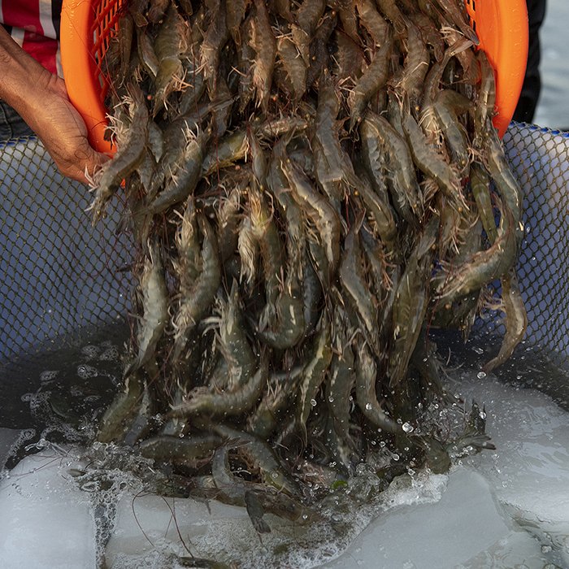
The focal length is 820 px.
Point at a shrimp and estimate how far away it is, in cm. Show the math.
Location: (410, 304)
Edges: (393, 387), (432, 218)
Apparent span = sqrt((432 - 393)^2 + (387 - 218)^2) = 173 px
Actual span: about 15.0 cm
Depth = focal length * actual span / apparent span = 820 * 15.0 / 173 = 71.1 cm
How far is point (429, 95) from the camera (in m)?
0.702
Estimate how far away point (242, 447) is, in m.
0.726
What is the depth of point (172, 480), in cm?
73.9
